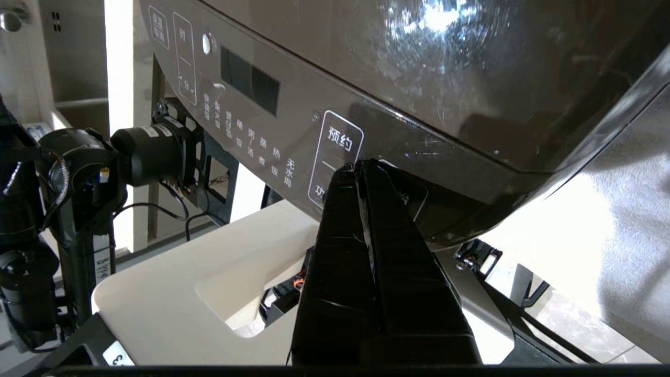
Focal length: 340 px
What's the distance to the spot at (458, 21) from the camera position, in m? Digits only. 0.098
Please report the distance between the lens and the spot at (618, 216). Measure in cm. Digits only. 22.1
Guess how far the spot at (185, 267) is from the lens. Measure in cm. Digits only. 26.6
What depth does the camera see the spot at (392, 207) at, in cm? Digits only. 10.4
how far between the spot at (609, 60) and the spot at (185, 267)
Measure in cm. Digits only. 27.9
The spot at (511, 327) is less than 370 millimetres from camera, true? Yes.
